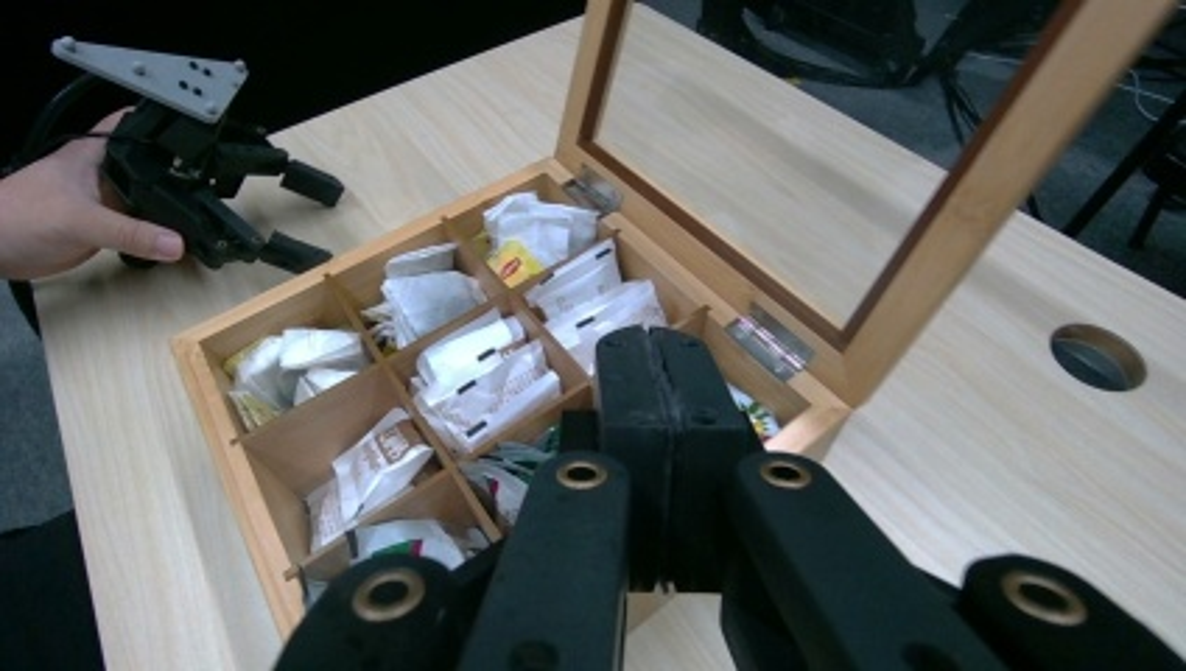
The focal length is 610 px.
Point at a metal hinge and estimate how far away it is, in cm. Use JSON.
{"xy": [784, 356], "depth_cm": 27.4}
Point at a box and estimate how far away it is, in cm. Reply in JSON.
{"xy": [809, 322], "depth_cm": 26.5}
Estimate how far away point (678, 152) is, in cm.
31.1
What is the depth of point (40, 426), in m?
1.12
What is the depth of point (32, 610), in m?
0.34
